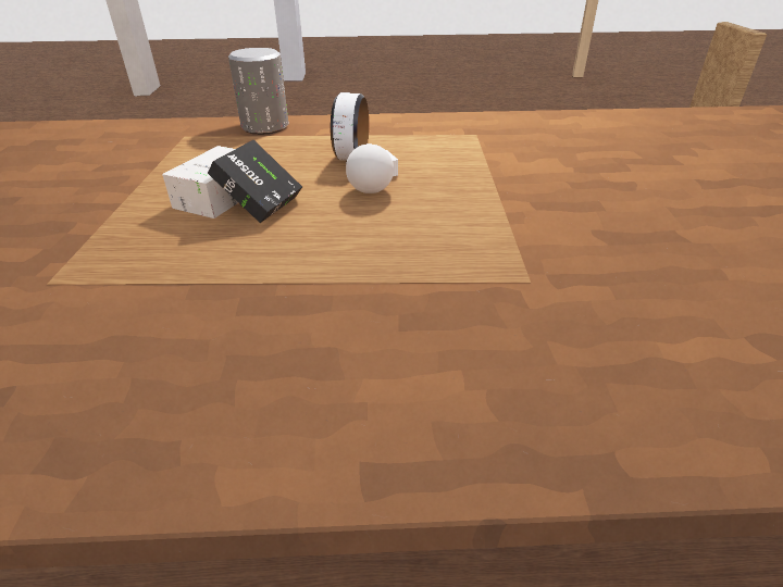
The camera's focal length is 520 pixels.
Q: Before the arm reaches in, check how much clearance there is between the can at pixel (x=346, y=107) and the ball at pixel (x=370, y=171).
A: 1.5 inches
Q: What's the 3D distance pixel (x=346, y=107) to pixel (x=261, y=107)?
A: 7.3 inches
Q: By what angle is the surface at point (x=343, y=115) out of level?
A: 52°
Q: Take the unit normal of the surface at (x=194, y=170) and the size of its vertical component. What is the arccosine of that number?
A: 0°
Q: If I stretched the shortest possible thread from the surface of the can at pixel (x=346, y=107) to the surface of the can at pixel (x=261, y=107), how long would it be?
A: 5.0 inches
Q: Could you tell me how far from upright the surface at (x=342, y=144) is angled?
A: 10°
